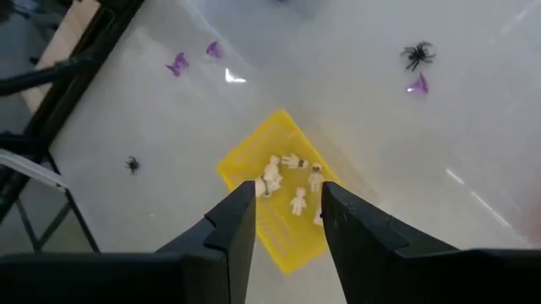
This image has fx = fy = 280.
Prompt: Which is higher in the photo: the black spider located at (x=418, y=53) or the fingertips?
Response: the black spider located at (x=418, y=53)

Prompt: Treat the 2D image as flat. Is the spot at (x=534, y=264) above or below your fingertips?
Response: below

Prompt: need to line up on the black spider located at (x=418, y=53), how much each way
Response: right 15.5 cm, up 5.0 cm

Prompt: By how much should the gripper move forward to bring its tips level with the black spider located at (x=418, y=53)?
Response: 22.9 cm

